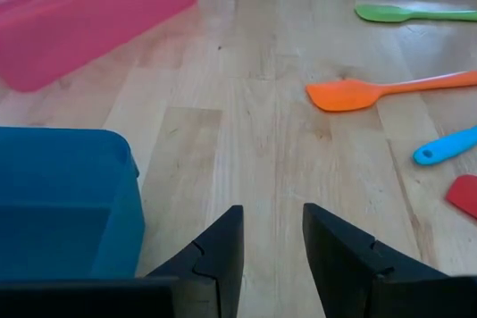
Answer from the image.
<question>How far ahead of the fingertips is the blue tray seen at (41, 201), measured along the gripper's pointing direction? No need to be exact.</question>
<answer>0.07 m or so.</answer>
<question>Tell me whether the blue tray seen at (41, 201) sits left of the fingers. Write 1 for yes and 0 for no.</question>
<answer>1</answer>
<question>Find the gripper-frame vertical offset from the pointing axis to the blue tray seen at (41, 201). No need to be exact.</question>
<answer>The gripper should go 0.03 m down.</answer>
